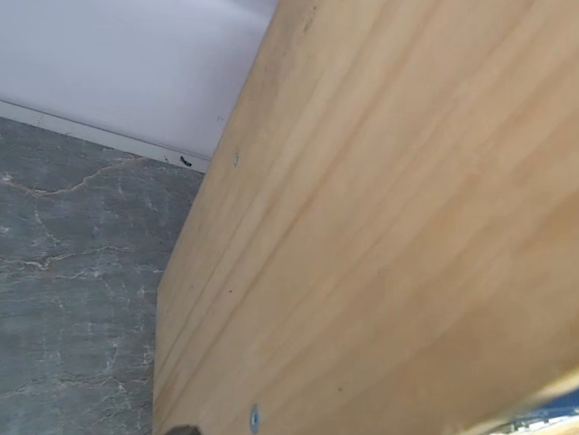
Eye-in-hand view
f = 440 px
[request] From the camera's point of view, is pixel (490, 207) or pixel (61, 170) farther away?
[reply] pixel (61, 170)
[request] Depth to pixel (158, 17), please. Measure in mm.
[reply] about 428 mm
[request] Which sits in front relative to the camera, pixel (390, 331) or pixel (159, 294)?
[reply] pixel (390, 331)
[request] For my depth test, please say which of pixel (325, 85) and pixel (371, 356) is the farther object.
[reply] pixel (325, 85)
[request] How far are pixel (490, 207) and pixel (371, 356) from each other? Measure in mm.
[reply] about 57 mm
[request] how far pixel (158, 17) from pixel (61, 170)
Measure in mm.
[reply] about 154 mm
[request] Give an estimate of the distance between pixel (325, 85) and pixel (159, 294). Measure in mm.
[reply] about 294 mm
